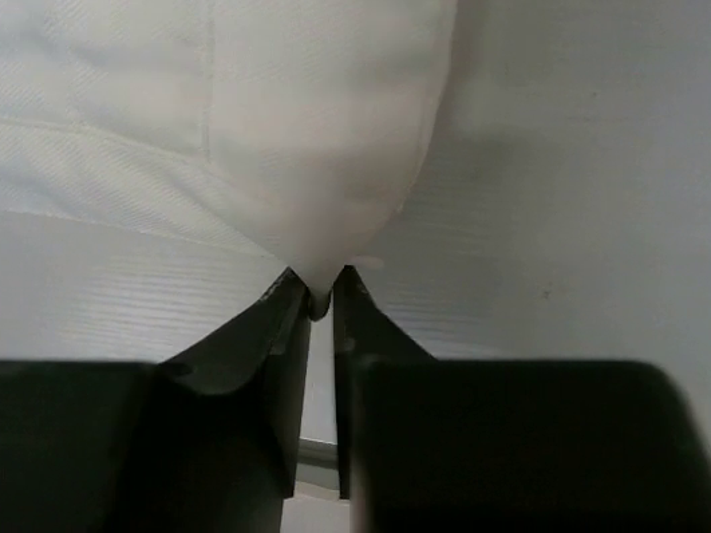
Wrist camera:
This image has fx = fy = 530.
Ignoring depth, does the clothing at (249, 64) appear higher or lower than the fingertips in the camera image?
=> higher
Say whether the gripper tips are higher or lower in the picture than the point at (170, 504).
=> higher
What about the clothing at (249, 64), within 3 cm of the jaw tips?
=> no
